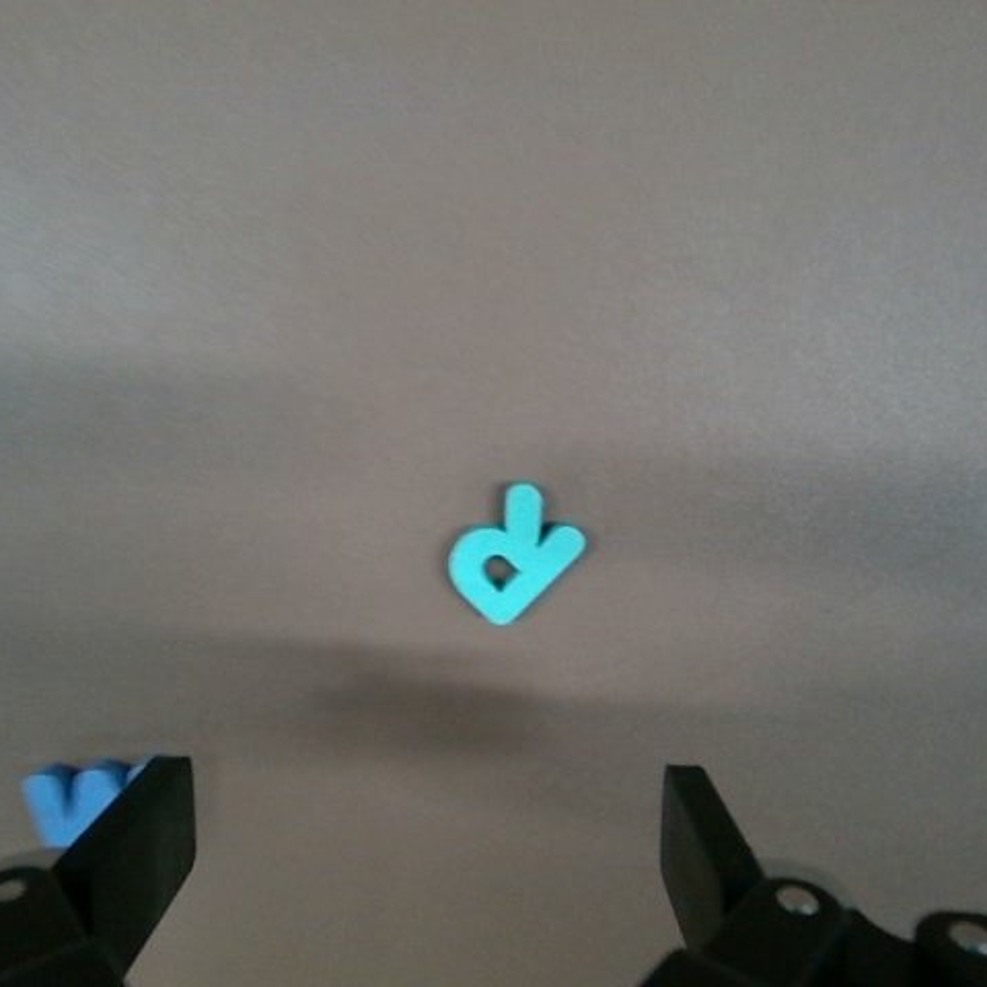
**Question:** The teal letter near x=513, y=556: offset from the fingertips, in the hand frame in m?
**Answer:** right: 0.019, up: 0.043 and forward: 0.055

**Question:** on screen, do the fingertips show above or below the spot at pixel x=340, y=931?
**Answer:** above

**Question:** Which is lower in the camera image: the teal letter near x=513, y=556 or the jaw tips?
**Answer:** the jaw tips

